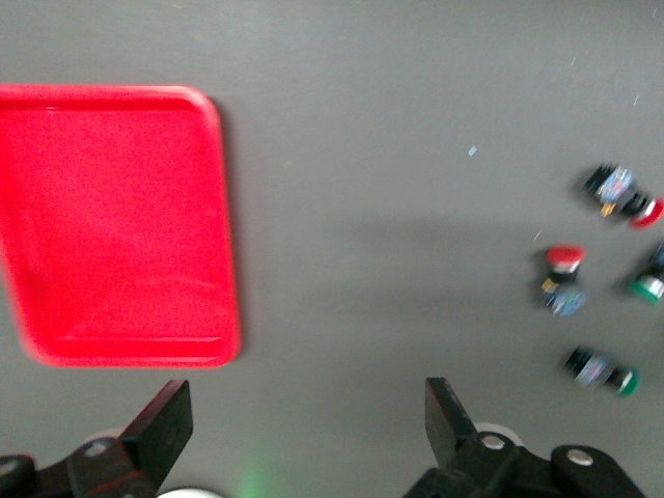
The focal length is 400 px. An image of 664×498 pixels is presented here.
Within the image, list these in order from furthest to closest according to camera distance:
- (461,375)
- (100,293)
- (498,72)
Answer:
(461,375), (100,293), (498,72)

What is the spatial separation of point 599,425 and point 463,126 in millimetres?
473

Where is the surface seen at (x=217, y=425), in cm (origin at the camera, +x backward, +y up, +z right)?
(-57.3, -24.7, -16.9)

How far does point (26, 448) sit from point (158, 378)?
0.803 feet

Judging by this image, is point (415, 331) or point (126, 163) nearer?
point (126, 163)

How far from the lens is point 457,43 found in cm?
41.0

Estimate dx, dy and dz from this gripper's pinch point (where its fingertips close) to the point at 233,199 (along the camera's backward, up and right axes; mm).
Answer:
(-301, 124, -107)

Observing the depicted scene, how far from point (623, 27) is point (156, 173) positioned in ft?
1.694

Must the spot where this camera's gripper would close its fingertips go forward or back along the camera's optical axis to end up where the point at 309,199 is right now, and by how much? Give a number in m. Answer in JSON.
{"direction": "forward", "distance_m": 0.301}

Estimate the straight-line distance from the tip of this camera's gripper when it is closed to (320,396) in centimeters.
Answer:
41.5

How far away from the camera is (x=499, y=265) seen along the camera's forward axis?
0.490 m

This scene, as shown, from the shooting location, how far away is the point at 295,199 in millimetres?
465

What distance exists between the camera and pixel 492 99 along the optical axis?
0.428 metres

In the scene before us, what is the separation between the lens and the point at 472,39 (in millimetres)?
409

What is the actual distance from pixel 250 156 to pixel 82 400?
42.4 cm

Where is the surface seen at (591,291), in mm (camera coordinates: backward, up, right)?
(-501, -47, 323)

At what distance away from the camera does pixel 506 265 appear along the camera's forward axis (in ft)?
1.608

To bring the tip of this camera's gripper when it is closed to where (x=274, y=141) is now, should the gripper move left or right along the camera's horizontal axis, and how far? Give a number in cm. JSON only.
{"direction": "left", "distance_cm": 5.7}

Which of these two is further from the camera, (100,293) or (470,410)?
(470,410)

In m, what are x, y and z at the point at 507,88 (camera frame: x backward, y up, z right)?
(-0.425, 0.175, 0.184)

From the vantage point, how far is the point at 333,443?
1.915ft

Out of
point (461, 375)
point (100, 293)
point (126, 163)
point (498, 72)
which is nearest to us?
point (498, 72)

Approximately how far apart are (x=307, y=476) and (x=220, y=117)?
20.52 inches

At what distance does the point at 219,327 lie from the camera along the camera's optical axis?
0.519 meters

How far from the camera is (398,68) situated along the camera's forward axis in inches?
16.48

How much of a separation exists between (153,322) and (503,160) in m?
0.471
